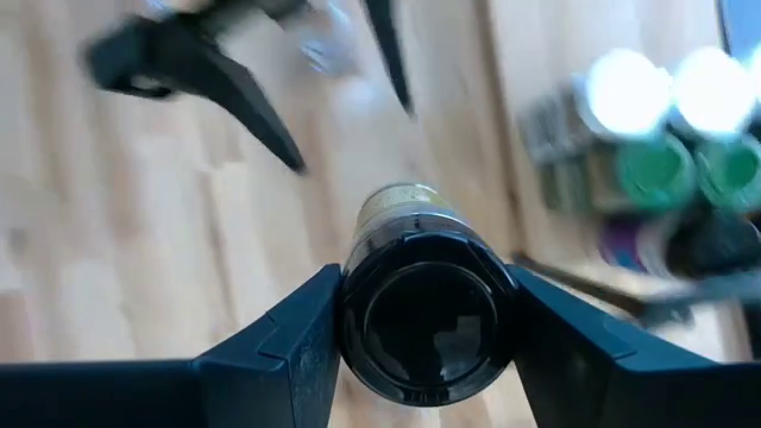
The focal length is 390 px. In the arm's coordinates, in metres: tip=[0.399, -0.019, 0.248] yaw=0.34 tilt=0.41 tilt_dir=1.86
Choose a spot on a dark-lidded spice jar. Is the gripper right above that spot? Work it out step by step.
Dark-lidded spice jar: at (423, 312)
Where the gripper would land: (426, 280)
Offset right in the image ≈ -0.003 m
Offset up in the image ≈ -0.005 m
Image right, in the arm's axes = (cos(yaw), sin(yaw)) = (cos(0.34), sin(0.34)) = (0.943, 0.333)
Image up, in the arm's axes = (-sin(yaw), cos(yaw)) = (-0.333, 0.943)
Move = offset right × image right + offset up × image up = -0.003 × (0.943, 0.333) + (-0.005) × (-0.333, 0.943) = (-0.001, -0.006) m
Goal = tip + move = (0.399, -0.019) + (-0.001, -0.006) = (0.398, -0.025) m
Distance to move = √((-0.001)² + (-0.006)²) = 0.006 m
Lined up (within 0.02 m)? 0.006 < 0.02, so yes
